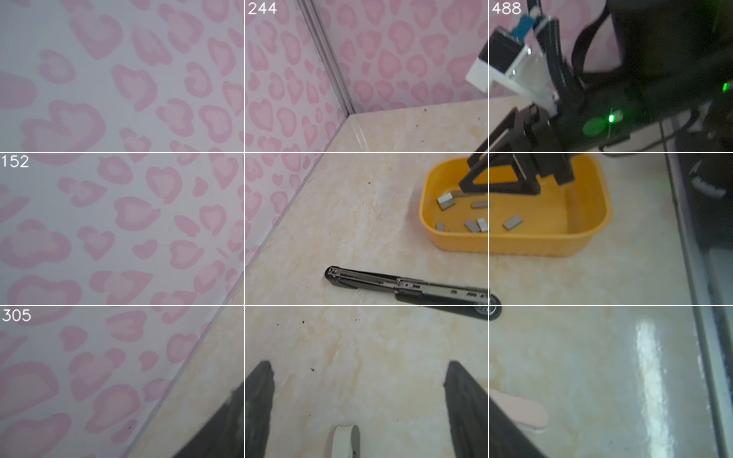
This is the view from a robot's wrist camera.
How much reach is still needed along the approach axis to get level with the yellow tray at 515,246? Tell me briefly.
The yellow tray at 515,246: 25.6 centimeters.

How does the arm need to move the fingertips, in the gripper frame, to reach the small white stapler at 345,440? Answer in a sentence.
The move is 1.2 centimeters left, 27.3 centimeters down and 11.2 centimeters forward.

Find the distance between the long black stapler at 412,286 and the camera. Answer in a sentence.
I'd say 40.2 centimeters.

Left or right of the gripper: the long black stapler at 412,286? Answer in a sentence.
For the long black stapler at 412,286, it's right.

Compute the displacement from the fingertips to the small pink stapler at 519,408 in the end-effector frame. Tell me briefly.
Looks like 17.3 centimeters right, 19.0 centimeters down and 9.7 centimeters forward.

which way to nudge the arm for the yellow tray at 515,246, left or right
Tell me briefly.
The yellow tray at 515,246? right.

